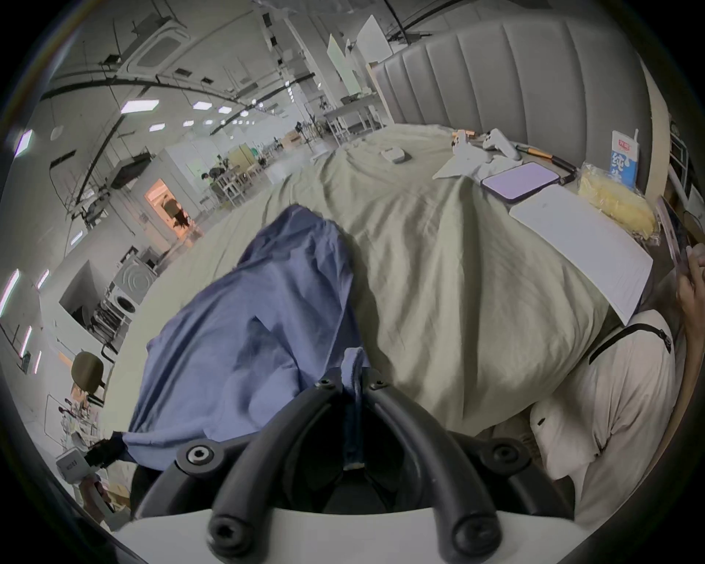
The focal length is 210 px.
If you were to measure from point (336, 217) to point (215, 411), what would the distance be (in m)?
0.38

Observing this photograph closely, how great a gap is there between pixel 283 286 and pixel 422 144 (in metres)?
0.56

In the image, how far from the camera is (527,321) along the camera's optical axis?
0.14 metres

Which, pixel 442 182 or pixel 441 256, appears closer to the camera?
pixel 441 256

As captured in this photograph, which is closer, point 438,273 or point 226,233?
point 438,273

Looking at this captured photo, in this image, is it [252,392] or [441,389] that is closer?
[441,389]

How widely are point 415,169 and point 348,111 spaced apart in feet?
10.26

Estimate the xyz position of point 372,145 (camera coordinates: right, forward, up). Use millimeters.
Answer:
(76, 693, 530)

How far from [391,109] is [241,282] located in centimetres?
103.6

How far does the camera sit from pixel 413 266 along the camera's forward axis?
9.36 inches

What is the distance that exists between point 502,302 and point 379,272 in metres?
0.14

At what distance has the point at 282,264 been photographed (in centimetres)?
34.9

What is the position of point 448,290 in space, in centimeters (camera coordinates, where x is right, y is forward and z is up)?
(9.6, 19.5, -0.8)

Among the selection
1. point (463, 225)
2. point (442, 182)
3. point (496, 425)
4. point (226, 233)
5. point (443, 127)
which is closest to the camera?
point (496, 425)

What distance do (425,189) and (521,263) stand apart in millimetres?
226

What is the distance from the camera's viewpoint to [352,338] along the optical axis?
0.20 metres

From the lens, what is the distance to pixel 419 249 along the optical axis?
252 mm

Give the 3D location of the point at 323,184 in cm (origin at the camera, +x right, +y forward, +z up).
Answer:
(-8.5, 56.5, 28.6)

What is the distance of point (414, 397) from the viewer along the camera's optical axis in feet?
0.48

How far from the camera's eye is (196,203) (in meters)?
5.41

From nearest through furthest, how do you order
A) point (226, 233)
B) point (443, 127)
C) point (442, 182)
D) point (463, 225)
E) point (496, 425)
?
point (496, 425) → point (463, 225) → point (442, 182) → point (443, 127) → point (226, 233)

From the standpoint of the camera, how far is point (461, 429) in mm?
121

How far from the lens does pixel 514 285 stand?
169 millimetres
